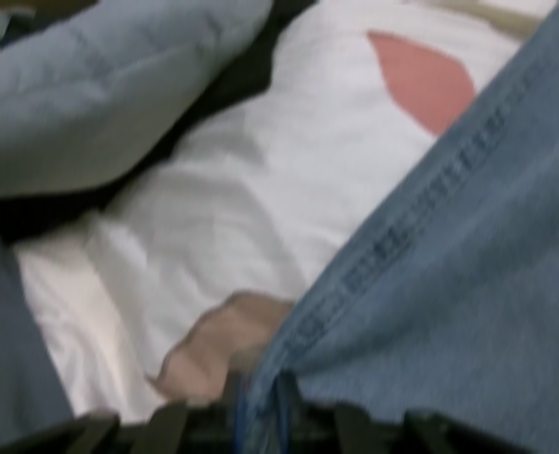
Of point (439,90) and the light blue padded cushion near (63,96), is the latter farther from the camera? nope
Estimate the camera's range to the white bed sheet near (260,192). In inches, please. It's about 7.4 inches away.
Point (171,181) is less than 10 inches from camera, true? yep
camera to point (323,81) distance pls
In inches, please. Looks like 8.0 inches.
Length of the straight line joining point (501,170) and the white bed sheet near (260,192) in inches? roughly 3.9 inches
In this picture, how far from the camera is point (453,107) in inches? It's 7.6 inches away.
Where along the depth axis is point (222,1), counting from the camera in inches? Point (222,1) sits about 8.1 inches away.
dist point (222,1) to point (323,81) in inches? They're about 2.7 inches apart.
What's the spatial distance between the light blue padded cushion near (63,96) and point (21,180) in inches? 1.8 inches
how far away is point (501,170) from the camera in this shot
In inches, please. The depth is 6.1 inches.
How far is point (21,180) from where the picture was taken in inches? Depth: 7.0 inches.
